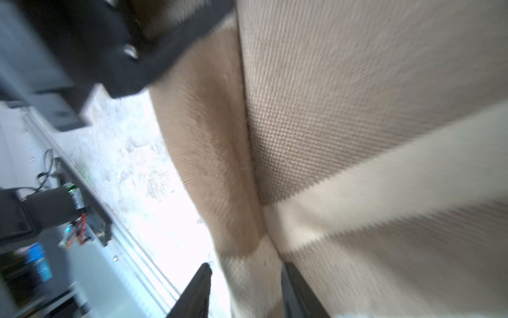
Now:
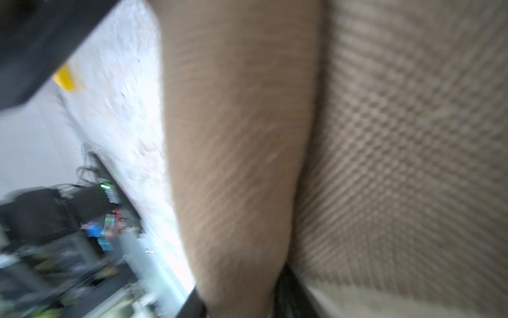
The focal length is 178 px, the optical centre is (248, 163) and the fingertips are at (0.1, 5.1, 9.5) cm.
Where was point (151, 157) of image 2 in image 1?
[140, 152]
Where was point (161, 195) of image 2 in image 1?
[144, 189]
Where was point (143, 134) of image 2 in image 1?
[135, 132]
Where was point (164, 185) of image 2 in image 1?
[151, 177]
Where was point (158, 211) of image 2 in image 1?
[137, 208]
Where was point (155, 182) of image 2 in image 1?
[140, 177]
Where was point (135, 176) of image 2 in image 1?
[115, 175]
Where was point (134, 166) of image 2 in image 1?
[115, 164]
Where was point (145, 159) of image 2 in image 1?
[132, 156]
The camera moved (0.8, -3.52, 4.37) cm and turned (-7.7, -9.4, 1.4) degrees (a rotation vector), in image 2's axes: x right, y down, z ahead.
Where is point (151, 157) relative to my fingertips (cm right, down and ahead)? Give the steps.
In image 1: (140, 152)
Lens distortion: small
Corrected for the turn = (140, 152) rotated by (7.7, 9.4, -1.4) degrees = (175, 132)
Parallax in y = 132 - 157 = -25 px
Pixels from centre = 132 - 163 = -31 px
Depth = (focal length · move down - pixels from centre · move ahead) / parallax = (178 · (-3.52) - (-31) · 4.37) / (-25) = (-626.56 - (-135.47)) / (-25) = -491.09 / (-25) = 19.6 cm
Right of the camera = (x - centre x) · depth / focal length = (151 - 248) · 19.6 / 178 = -10.7 cm
Down from the camera = (y - centre y) · depth / focal length = (157 - 163) · 19.6 / 178 = -0.7 cm
From the fingertips = (right, down, depth) - fingertips = (-10.7, -0.7, 19.6) - (0.1, 5.1, 9.5) = (-10.8, -5.8, 10.1) cm
Between the fingers? no
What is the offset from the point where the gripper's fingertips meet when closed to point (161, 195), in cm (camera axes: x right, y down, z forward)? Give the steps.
In image 1: (144, 189)
Lens distortion: small
Corrected for the turn = (144, 189) rotated by (7.7, 9.4, -1.4) degrees = (181, 166)
Parallax in y = 166 - 195 = -29 px
Pixels from centre = 166 - 163 = 3 px
Depth = (focal length · move down - pixels from centre · move ahead) / parallax = (178 · (-3.52) - 3 · 4.37) / (-29) = (-626.56 - 13.11) / (-29) = -639.67 / (-29) = 22.1 cm
Right of the camera ≈ -10.9 cm
Down from the camera ≈ 3.7 cm
From the fingertips = (right, down, depth) - fingertips = (-10.9, 3.7, 22.1) - (0.1, 5.1, 9.5) = (-11.0, -1.4, 12.6) cm
Between the fingers? no
